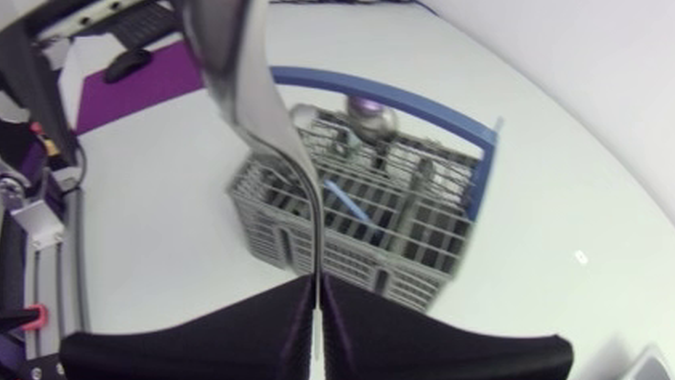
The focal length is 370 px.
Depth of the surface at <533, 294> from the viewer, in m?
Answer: Depth: 0.386 m.
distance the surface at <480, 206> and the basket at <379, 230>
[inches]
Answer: It's about 3.5 in.
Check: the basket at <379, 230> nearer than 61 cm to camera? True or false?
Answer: True.
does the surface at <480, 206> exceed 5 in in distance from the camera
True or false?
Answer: True.
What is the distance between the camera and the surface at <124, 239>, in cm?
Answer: Maybe 42.3 cm.
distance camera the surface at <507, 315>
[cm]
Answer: I'd say 37.1 cm.
